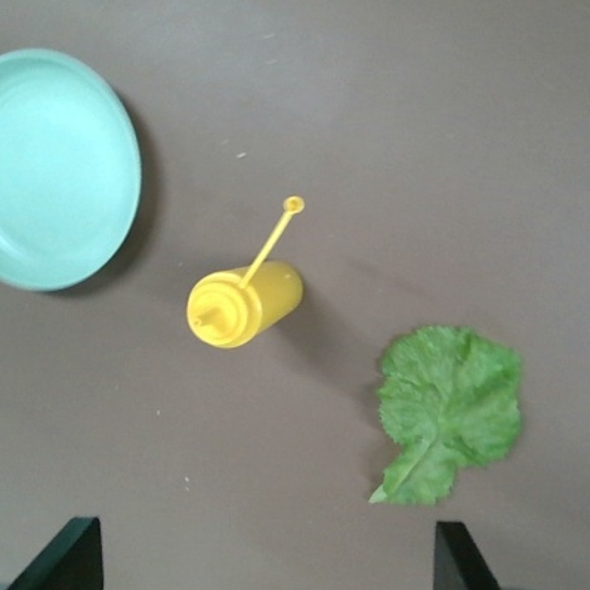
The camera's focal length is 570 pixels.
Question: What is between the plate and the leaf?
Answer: A yellow squeeze bottle is between them.

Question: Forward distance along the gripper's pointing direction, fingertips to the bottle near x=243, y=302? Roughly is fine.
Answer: 7 in

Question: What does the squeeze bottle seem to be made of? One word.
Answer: Plastic

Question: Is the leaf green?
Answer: Yes, the leaf is green.

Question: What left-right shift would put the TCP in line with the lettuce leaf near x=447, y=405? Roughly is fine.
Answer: right: 5 in

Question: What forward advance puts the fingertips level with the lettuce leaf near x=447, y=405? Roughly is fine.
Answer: 12 in

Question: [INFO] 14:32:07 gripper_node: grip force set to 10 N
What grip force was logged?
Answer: 10 N

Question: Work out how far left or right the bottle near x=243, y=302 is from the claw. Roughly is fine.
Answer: left: 1 in

